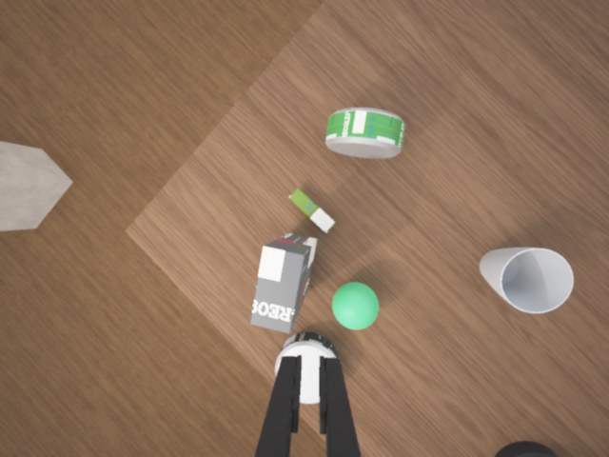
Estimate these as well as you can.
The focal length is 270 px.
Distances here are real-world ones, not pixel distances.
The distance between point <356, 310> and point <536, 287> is 20.2 centimetres.
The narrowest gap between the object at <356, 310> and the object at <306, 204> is 6.9 centimetres.
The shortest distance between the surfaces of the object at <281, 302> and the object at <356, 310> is 3.6 centimetres.
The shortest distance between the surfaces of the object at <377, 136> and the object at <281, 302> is 11.3 centimetres.
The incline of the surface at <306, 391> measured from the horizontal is 0°.
